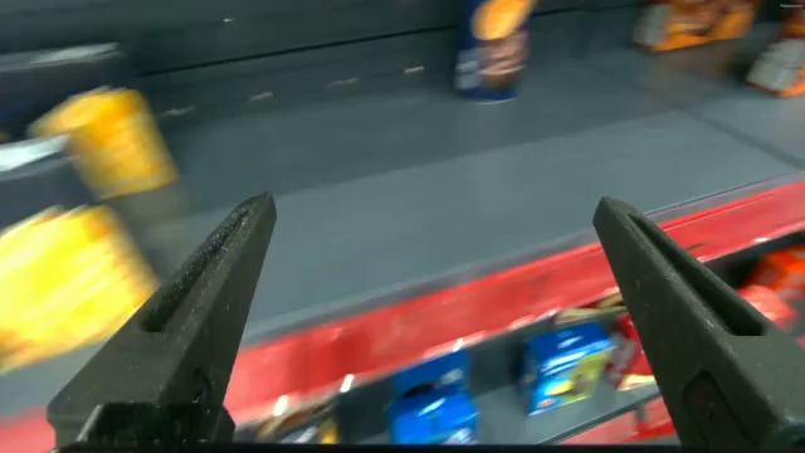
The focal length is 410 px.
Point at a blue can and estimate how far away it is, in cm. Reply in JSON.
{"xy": [493, 39], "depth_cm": 38.0}
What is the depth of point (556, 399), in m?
0.572
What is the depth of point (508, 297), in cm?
25.7
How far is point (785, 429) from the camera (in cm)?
6.2
